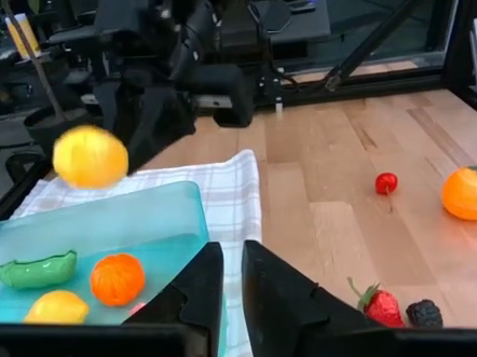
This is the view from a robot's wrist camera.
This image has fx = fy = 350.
Suppose the lemon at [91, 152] and the green pod were aligned directly in front of the lens, one behind the other. Which would be hidden, the lemon or the green pod? the green pod
Of the gripper's left or right sides in the wrist camera view, which one has the strawberry at [378, 303]? right
Rotate the picture so its left edge becomes the top. Is the strawberry at [378, 303] now below or above the green pod? below
A graduated filter darkens the photo progressively toward its bottom edge. Which of the strawberry at [378, 303] or the lemon gets darkened more? the strawberry
Which side edge of the image, left or right, would the lemon reach if pushed sideways along the longest route out? right
If a function returns true when its first argument is farther from the camera, does `check(the green pod, the lemon)` return true? yes
